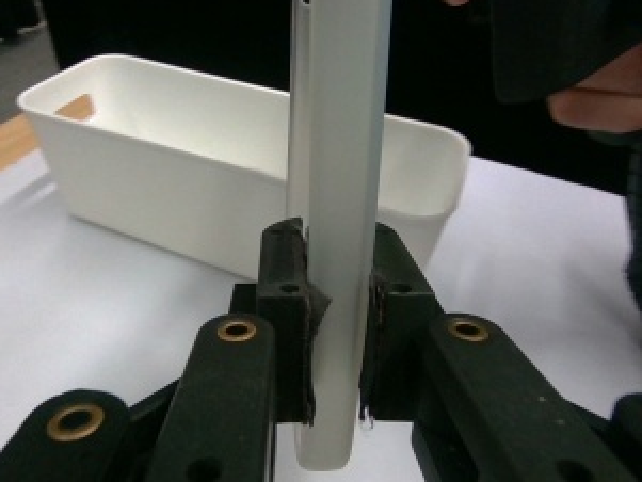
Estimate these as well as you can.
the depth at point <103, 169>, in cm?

About 28.6 cm

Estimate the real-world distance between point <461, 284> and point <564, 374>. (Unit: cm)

About 8.2 cm

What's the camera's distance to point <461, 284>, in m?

About 0.335 m

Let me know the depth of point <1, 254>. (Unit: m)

About 0.306 m

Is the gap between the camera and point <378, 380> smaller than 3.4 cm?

No

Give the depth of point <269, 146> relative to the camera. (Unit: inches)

About 13.4 in

